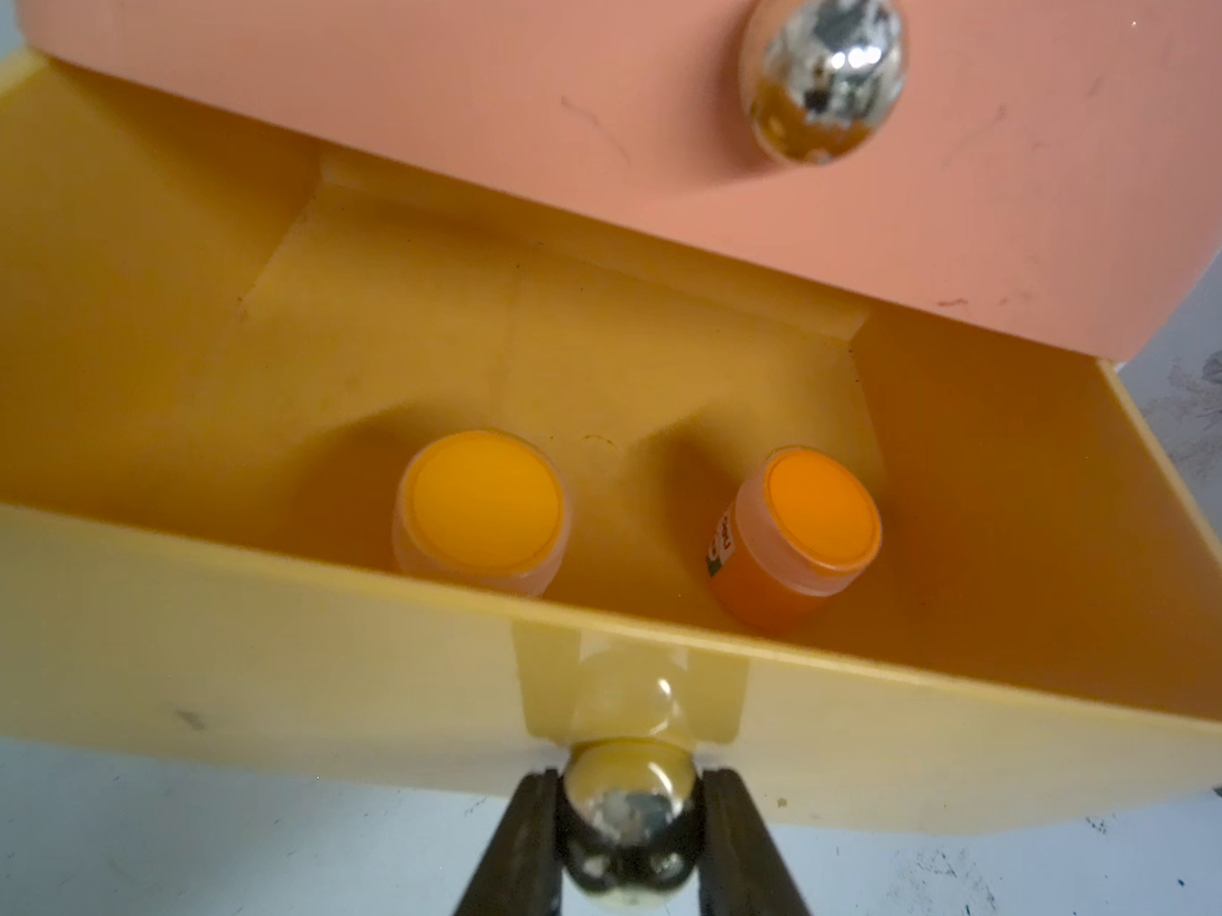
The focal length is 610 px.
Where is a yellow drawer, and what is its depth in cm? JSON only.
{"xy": [139, 325], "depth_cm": 11.9}
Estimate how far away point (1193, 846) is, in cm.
29.1
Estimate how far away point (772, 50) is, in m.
0.079
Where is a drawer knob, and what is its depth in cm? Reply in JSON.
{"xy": [824, 36], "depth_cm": 7.5}
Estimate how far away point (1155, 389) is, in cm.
43.4
